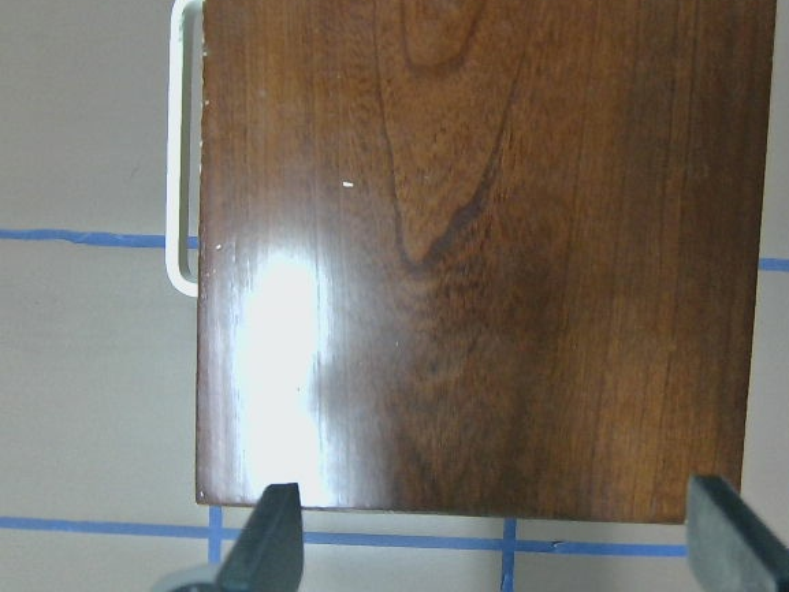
Prompt: What offset, measured in the gripper's frame, separates the fingertips from the white handle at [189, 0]?
Response: Left 14.6 centimetres, up 17.7 centimetres, forward 19.3 centimetres

